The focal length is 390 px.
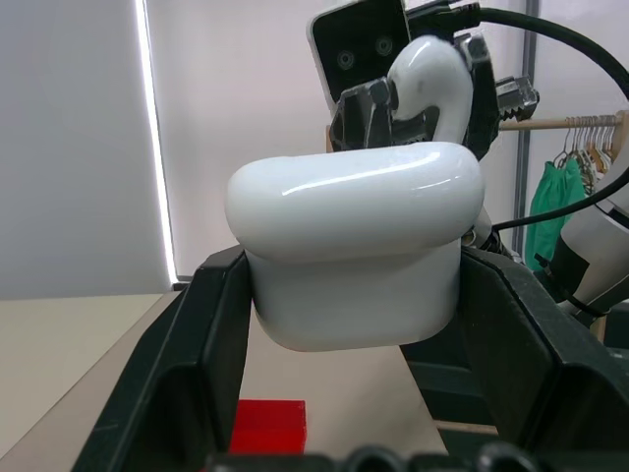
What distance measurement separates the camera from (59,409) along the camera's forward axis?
1.311ft

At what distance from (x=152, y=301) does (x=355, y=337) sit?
0.678m

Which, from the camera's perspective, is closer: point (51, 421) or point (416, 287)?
point (416, 287)

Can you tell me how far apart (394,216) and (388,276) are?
0.059ft

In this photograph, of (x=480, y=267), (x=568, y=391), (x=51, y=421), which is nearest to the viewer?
(x=568, y=391)

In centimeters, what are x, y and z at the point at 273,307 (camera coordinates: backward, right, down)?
(-9.1, -1.0, 1.7)

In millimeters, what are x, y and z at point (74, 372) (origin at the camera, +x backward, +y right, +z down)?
(-473, -300, 169)

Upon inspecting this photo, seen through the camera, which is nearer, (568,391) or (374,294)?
(568,391)

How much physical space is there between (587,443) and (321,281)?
0.054 m

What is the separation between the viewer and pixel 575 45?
0.593 ft

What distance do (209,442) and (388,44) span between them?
0.540 ft

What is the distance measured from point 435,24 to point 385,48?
2.9 centimetres

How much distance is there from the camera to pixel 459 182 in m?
0.074

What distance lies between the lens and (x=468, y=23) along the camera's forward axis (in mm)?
172

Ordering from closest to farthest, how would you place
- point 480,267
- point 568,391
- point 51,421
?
point 568,391 < point 480,267 < point 51,421

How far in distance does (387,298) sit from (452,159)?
3.4 cm

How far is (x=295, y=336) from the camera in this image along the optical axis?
0.093 metres

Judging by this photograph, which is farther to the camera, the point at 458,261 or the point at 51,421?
the point at 51,421

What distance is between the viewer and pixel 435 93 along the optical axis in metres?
0.125

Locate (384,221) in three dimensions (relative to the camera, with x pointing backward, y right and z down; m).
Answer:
(-0.075, 0.013, -0.003)

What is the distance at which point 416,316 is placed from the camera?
90 mm

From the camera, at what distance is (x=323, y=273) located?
87 mm

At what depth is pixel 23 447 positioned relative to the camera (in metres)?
0.348
